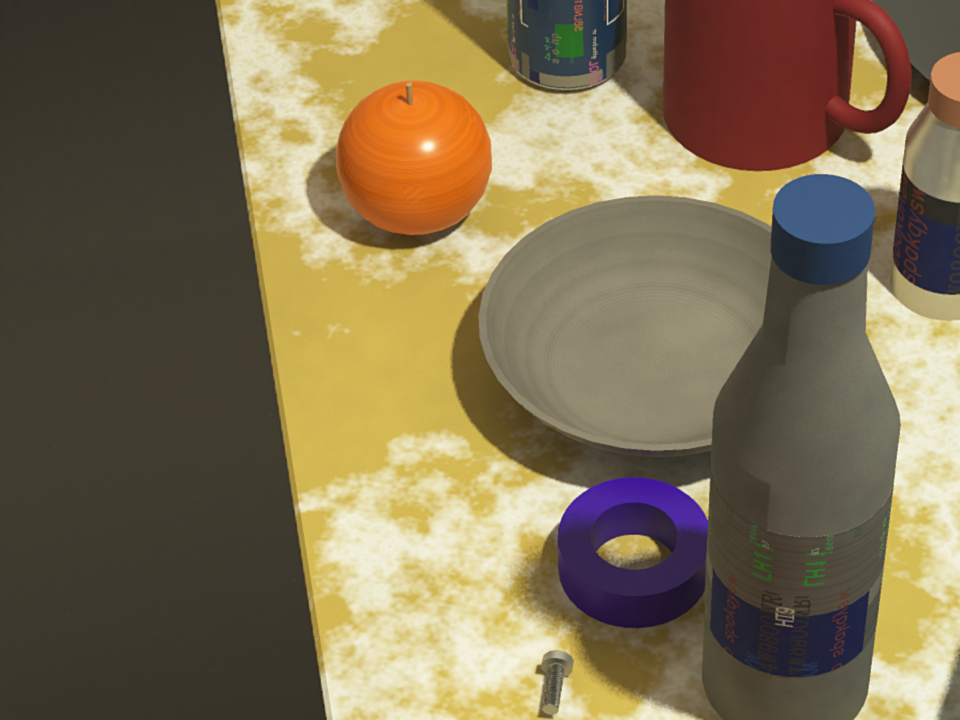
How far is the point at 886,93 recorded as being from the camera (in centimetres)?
107.5

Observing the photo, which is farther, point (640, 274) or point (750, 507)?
point (640, 274)

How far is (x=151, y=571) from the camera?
1947 mm

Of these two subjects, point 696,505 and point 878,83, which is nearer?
point 696,505

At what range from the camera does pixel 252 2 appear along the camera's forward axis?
3.975 ft

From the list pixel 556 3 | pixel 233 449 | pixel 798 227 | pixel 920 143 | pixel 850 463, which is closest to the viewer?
pixel 798 227

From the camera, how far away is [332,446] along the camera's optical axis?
40.19 inches

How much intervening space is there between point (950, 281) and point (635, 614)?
202 mm

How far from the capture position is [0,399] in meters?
2.073

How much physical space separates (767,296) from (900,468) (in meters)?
0.229

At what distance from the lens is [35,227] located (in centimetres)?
220.8

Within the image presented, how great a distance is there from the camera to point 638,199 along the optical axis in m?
1.063

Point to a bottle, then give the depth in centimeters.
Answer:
[801,476], 81.5 centimeters

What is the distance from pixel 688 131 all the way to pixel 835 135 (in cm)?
6.4

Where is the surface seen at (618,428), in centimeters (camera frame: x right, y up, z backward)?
(5.4, -2.7, -101.6)

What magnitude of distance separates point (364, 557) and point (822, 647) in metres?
0.192

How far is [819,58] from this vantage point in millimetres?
1083

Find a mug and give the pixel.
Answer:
(773,78)

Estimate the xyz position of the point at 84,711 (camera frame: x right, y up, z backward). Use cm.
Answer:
(-28.2, -25.1, -186.1)
